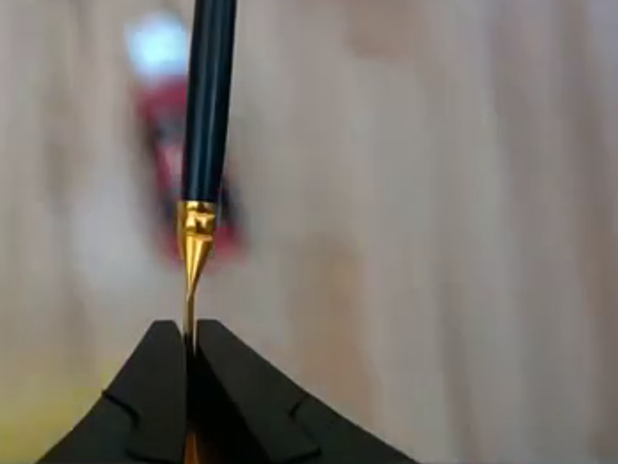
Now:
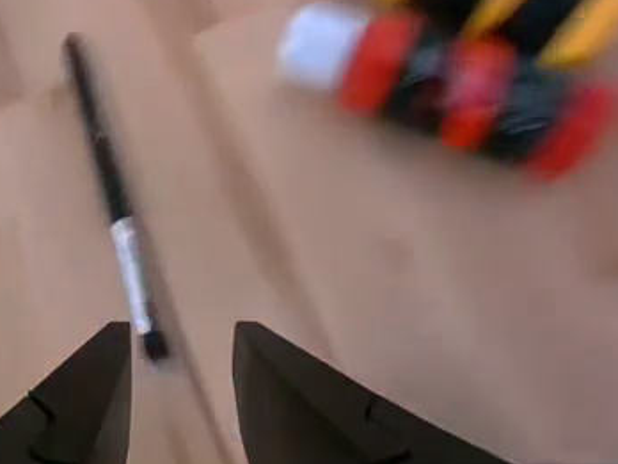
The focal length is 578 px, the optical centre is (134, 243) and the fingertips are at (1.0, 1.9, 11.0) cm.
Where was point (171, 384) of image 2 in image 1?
[54, 4]
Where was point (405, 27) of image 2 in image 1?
out of view
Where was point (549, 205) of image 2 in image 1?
out of view
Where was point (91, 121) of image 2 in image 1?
out of view
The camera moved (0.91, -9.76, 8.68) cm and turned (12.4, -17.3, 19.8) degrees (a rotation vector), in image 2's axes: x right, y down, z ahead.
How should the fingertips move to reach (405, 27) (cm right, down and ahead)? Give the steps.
Same point in image 1: out of view, so can't triangulate
Estimated depth ≈ 18.4 cm
Right of the camera = (x - centre x) × depth / focal length = (405 - 134) × 18.4 / 578 = 8.6 cm
Down from the camera = (y - centre y) × depth / focal length = (27 - 243) × 18.4 / 578 = -6.9 cm
Offset = (right, down, depth) - fingertips = (8.6, -6.9, 18.4) - (1.0, 1.9, 11.0) = (7.6, -8.8, 7.4) cm
Between the fingers? no
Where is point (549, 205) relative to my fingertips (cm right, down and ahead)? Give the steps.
Same point in image 1: out of view, so can't triangulate
Estimated depth ≈ 19.1 cm
Right of the camera ≈ 13.9 cm
Down from the camera ≈ -1.3 cm
Offset = (right, down, depth) - fingertips = (13.9, -1.3, 19.1) - (1.0, 1.9, 11.0) = (12.9, -3.2, 8.1) cm
Between the fingers? no
